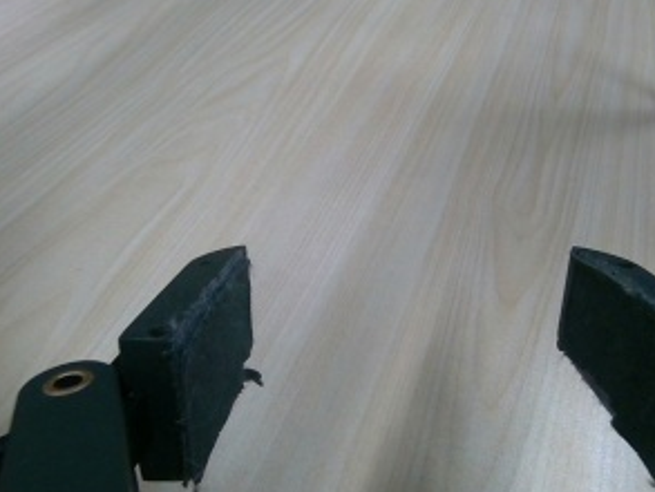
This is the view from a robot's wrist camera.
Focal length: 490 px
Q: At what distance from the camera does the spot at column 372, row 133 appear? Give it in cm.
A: About 26.3 centimeters from the camera.
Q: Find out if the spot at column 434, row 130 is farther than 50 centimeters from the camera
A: no
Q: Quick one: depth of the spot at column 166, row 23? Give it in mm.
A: Depth: 362 millimeters.
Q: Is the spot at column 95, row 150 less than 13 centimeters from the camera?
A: no
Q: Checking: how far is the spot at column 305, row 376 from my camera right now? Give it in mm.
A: I'd estimate 173 millimeters.
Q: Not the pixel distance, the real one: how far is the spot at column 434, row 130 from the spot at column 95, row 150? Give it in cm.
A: It's about 18.2 centimeters.
